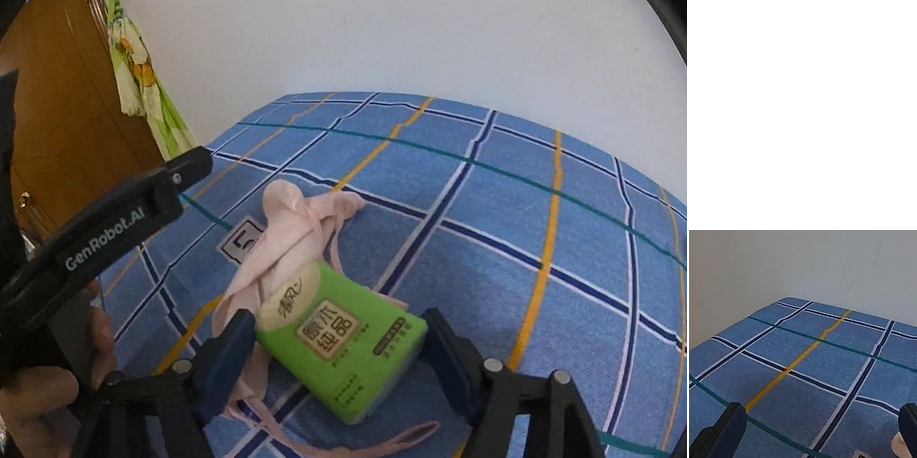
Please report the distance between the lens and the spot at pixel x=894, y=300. The spot at pixel x=894, y=300 appears at a camera distance of 34.3 cm.
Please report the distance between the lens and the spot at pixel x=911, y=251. The spot at pixel x=911, y=251 appears at a camera distance of 29.0 cm.
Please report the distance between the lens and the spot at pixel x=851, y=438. The spot at pixel x=851, y=438 appears at a camera distance of 17.5 cm.
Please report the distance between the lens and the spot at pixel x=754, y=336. The spot at pixel x=754, y=336 appears at a camera distance of 32.0 cm.
